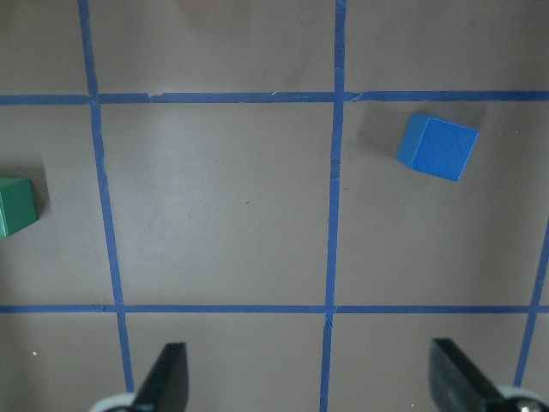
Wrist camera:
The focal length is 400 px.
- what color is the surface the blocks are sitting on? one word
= Gray
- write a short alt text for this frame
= Wrist camera view of a blue block and a green block on a gray surface marked with a blue tape grid.
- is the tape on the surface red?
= No, the tape is blue.
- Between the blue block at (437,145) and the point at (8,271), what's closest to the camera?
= blue block at (437,145)
